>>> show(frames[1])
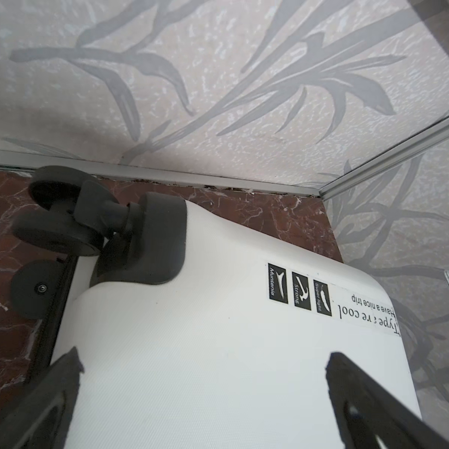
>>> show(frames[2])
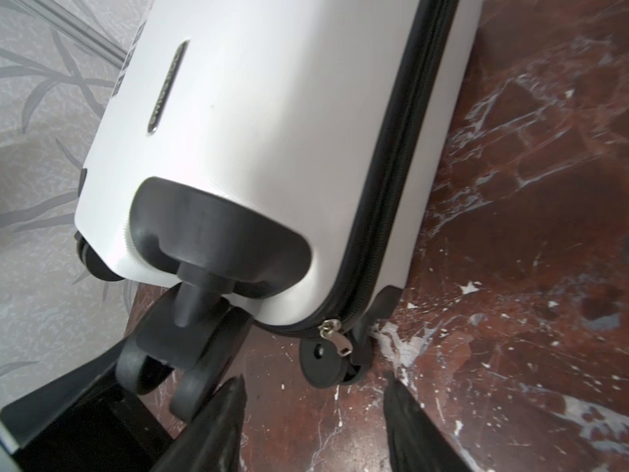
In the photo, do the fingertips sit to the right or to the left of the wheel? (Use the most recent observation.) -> right
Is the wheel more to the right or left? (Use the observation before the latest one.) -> left
